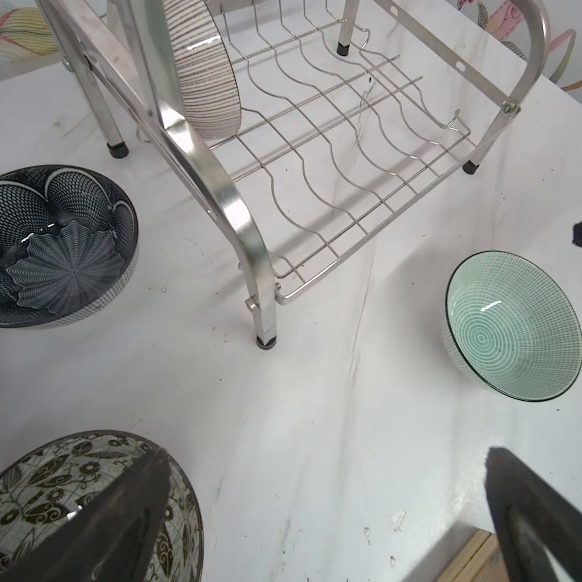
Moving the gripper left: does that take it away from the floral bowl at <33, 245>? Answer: No
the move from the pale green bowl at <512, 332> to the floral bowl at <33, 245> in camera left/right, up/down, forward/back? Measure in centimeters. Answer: Left: 40 cm, up: 7 cm and back: 6 cm
